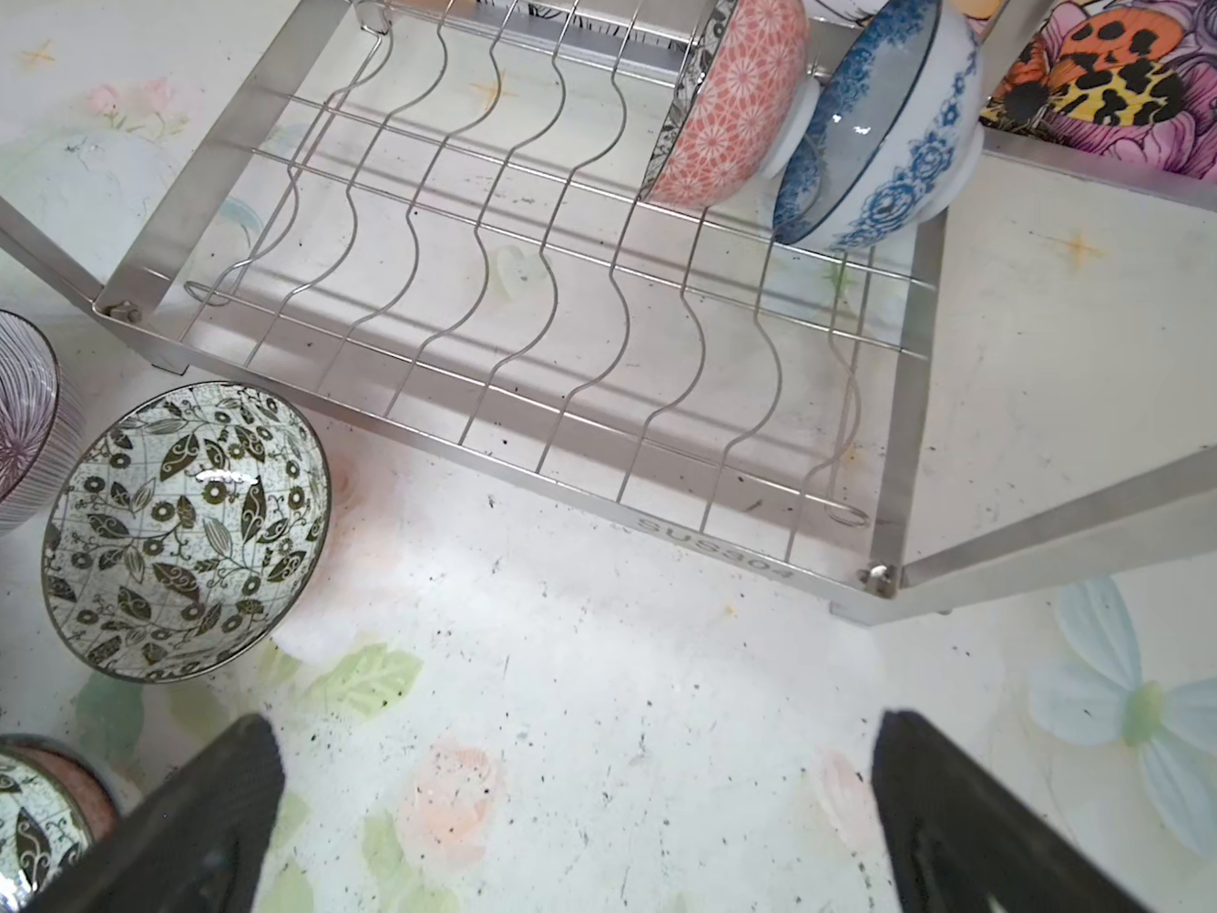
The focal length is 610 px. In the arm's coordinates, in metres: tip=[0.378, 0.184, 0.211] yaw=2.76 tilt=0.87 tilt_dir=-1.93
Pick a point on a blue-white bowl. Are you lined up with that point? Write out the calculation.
Blue-white bowl: pixel (893, 132)
Going straight down, the gripper lands at: (583, 700)
Error right in the image ≈ 0.125 m
Error up in the image ≈ 0.193 m
Image right, in the arm's axes = (cos(yaw), sin(yaw)) = (cos(2.76), sin(2.76)) = (-0.928, 0.372)
Image up, in the arm's axes = (-sin(yaw), cos(yaw)) = (-0.372, -0.928)
Move = error right × image right + error up × image up = 0.125 × (-0.928, 0.372) + 0.193 × (-0.372, -0.928) = (-0.188, -0.133) m
Goal = tip + move = (0.378, 0.184) + (-0.188, -0.133) = (0.190, 0.051) m
Length of the move = √((-0.188)² + (-0.133)²) = 0.230 m
Lined up (within 0.02 m)? 0.230 ≥ 0.02, so no
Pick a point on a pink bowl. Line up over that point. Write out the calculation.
Pink bowl: pixel (736, 94)
Going straight down, the gripper lands at: (583, 700)
Error right in the image ≈ 0.068 m
Error up in the image ≈ 0.220 m
Image right, in the arm's axes = (cos(yaw), sin(yaw)) = (cos(2.76), sin(2.76)) = (-0.928, 0.372)
Image up, in the arm's axes = (-sin(yaw), cos(yaw)) = (-0.372, -0.928)
Move = error right × image right + error up × image up = 0.068 × (-0.928, 0.372) + 0.220 × (-0.372, -0.928) = (-0.145, -0.179) m
Goal = tip + move = (0.378, 0.184) + (-0.145, -0.179) = (0.233, 0.005) m
Length of the move = √((-0.145)² + (-0.179)²) = 0.230 m
Lined up already (within 0.02 m)? 0.230 ≥ 0.02, so no
